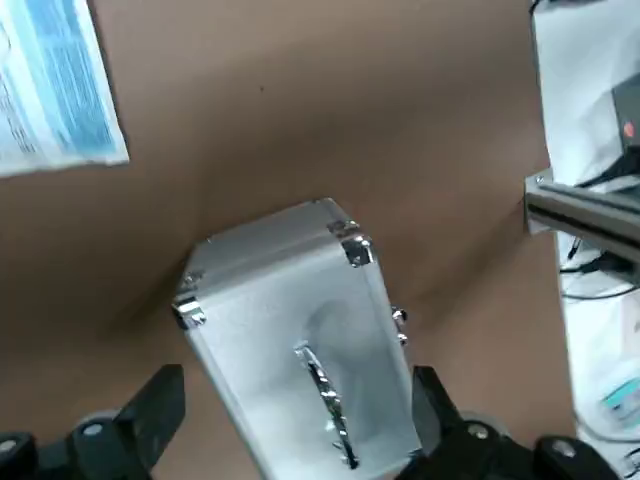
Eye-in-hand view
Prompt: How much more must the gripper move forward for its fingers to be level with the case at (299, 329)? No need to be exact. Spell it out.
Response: fourteen centimetres

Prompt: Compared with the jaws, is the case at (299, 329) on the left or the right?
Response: left

